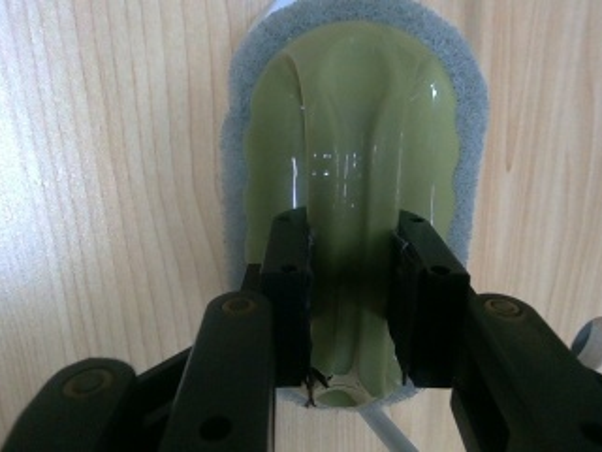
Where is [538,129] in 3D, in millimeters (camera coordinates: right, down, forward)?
(137, -56, 232)

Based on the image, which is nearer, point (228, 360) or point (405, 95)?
point (228, 360)

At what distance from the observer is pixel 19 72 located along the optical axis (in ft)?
0.460

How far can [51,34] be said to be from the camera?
14.1 centimetres

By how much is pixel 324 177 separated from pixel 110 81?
104 millimetres

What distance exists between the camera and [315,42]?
0.307ft

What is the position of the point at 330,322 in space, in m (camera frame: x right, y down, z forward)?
(0.007, 0.023, 0.098)

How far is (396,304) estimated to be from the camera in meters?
0.090

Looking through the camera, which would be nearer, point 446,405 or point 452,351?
point 452,351

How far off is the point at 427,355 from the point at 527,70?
0.202m

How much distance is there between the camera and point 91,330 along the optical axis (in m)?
0.170

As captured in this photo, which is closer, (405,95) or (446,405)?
(405,95)

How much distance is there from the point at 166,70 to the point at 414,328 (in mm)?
133

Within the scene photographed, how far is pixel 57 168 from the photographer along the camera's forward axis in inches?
5.95

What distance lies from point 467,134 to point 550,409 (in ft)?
0.323

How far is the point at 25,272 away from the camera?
0.511ft

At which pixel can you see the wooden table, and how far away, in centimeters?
(49,189), 15.2 centimeters

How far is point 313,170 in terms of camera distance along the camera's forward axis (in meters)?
0.094
